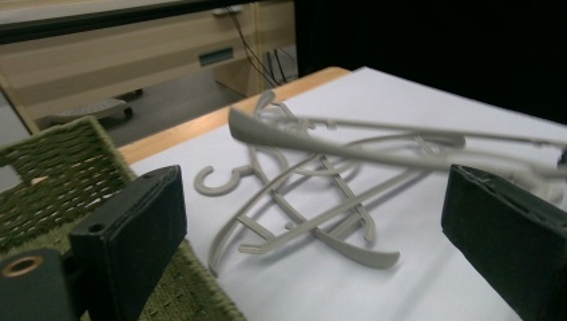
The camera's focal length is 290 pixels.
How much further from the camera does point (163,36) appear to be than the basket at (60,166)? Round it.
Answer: 42in more distance.
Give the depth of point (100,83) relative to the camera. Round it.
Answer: Roughly 51in.
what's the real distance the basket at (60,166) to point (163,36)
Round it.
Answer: Roughly 50in.
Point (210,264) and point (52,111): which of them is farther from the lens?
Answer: Point (52,111) is further.
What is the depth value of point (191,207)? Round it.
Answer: 15in.
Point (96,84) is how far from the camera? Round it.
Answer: 50in, roughly.
